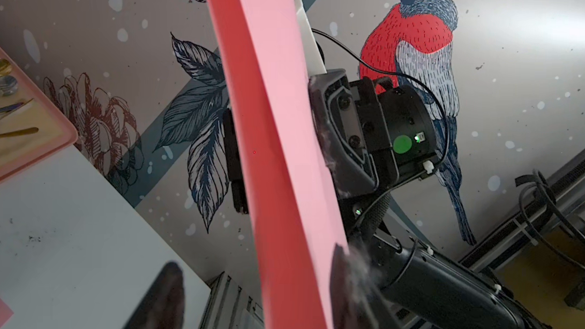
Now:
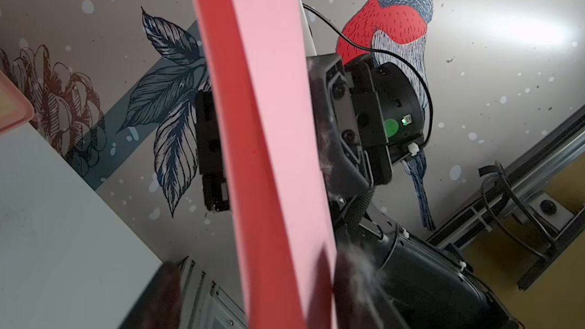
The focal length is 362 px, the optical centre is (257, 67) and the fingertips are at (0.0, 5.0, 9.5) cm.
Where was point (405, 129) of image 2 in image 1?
[419, 146]
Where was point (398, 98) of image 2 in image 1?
[411, 116]
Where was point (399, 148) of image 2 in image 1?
[414, 165]
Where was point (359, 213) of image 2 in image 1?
[374, 223]
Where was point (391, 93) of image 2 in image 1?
[405, 111]
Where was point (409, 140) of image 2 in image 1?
[424, 157]
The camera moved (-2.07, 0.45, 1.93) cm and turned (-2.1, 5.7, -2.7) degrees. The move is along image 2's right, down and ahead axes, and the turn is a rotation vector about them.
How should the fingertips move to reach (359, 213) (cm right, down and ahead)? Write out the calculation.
In image 1: (374, 223)
Lens distortion: small
Without the rotation = (374, 223) rotated by (2.1, -5.7, 2.7) degrees = (327, 208)
Shift in x = 327 - 359 = -32 px
Pixels from centre = 327 - 257 = 70 px
Depth = (focal length · move right - pixels from centre · move ahead) / shift = (362 · (-2.07) - 70 · 1.93) / (-32) = (-749.34 - 135.1) / (-32) = -884.44 / (-32) = 27.6 cm
Right of the camera ≈ 7.8 cm
Down from the camera ≈ 10.4 cm
From the fingertips = (right, down, depth) - fingertips = (7.8, 10.4, 27.6) - (0.0, 5.0, 9.5) = (7.8, 5.4, 18.1) cm
Between the fingers? no
